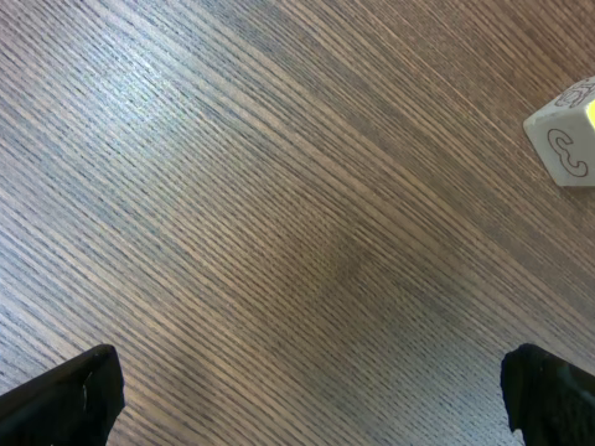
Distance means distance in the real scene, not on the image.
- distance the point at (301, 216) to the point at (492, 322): 8.8 centimeters
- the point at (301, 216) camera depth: 14.7 centimeters
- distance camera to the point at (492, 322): 15.6 centimeters
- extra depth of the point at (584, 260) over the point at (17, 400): 9.0 centimeters
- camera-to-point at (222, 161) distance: 14.3 centimeters
